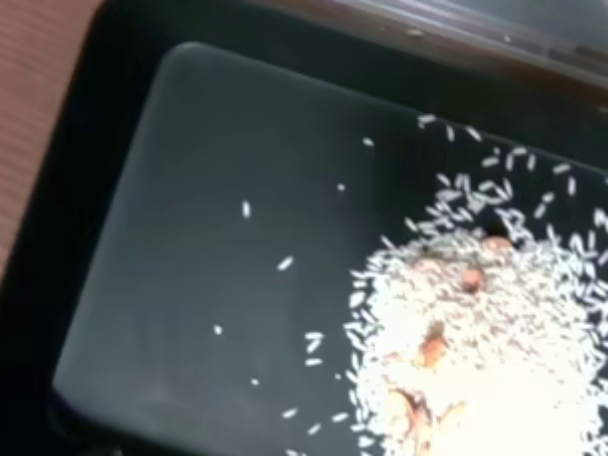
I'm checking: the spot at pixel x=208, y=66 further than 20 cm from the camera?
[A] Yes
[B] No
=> A
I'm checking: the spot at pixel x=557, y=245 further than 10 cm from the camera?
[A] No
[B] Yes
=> B
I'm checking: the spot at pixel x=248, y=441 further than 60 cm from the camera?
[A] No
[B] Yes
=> A
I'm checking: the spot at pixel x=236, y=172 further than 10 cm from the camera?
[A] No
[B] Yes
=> B
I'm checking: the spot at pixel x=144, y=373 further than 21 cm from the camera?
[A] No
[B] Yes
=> B
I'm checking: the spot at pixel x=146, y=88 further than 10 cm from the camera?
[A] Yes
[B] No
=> A
